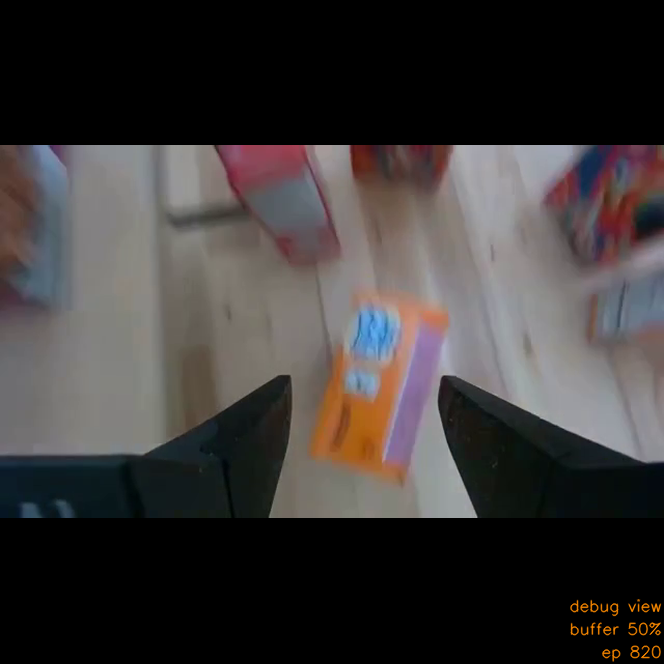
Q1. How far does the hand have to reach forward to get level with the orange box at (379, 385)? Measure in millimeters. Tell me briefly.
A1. Roughly 10 millimeters.

